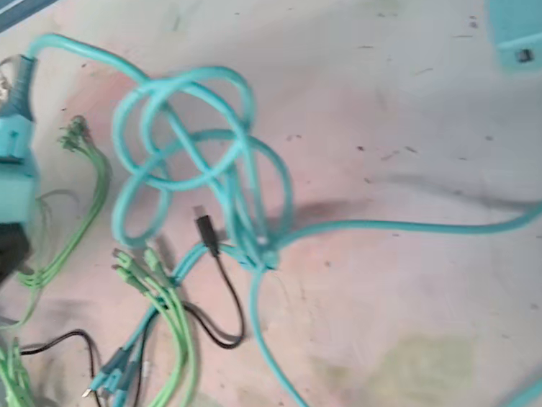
Q: depth of pixel column 449, row 116
A: Maybe 11.5 inches.
Q: pixel column 299, row 368 or pixel column 24, row 29 nearer to camera
A: Should be pixel column 299, row 368.
Q: Estimate the true distance between pixel column 299, row 368 and pixel column 449, row 116.
A: About 5.8 inches.
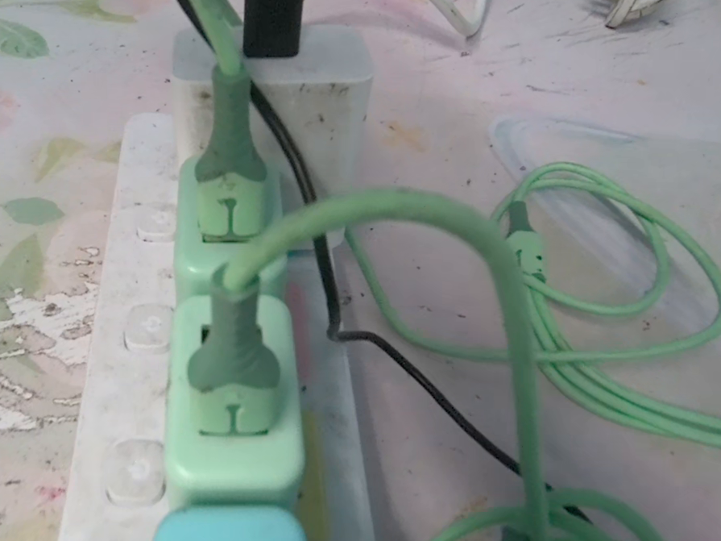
Q: depth of pixel column 301, row 72
A: Maybe 5.7 inches.
Q: pixel column 503, row 184 or pixel column 656, row 518 nearer to camera
A: Should be pixel column 656, row 518.
Q: Estimate the true distance between pixel column 656, row 518 and pixel column 503, row 184.
A: About 5.5 inches.
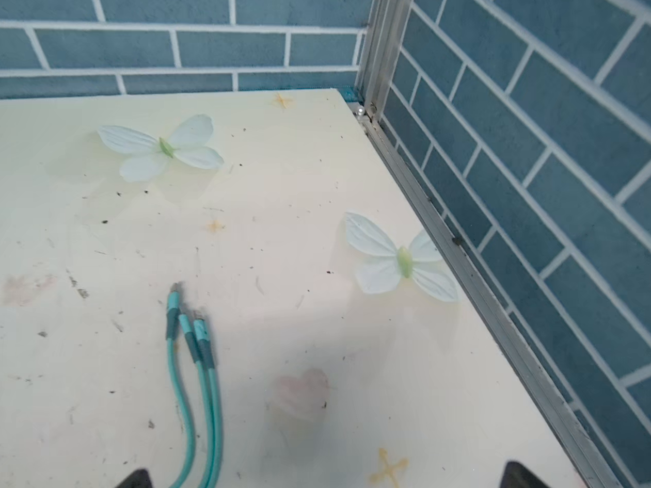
Q: depth of pixel column 151, row 95
A: Maybe 15.2 inches.
Q: pixel column 164, row 211 or pixel column 127, row 364 nearer to camera
A: Should be pixel column 127, row 364.
Q: Estimate the true distance between pixel column 492, row 197 and pixel column 73, row 164.
A: About 15.0 inches.
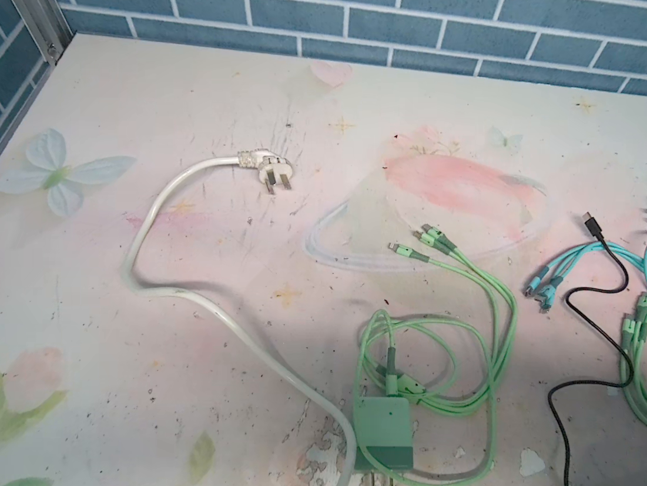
Q: depth of pixel column 399, row 287
A: Maybe 13.9 inches.
Q: pixel column 585, row 13 or pixel column 205, row 472 nearer to camera
A: Should be pixel column 205, row 472.
Q: Estimate the true distance between pixel column 152, row 185 and pixel column 94, row 375.
A: About 7.2 inches.
